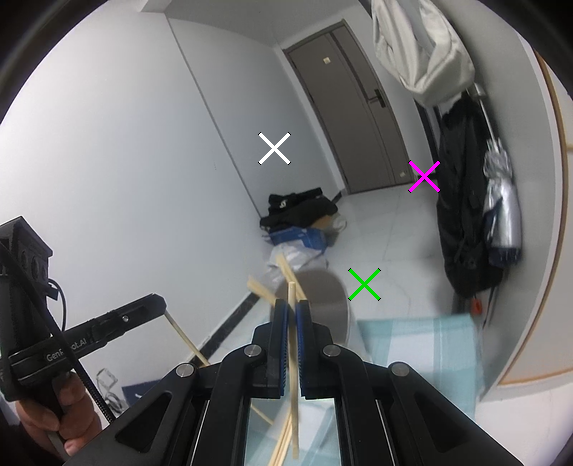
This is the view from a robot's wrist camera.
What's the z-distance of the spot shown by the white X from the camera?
1.71 metres.
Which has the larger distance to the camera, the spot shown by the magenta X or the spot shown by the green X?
The spot shown by the magenta X.
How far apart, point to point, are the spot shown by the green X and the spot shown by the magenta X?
1.69 metres.
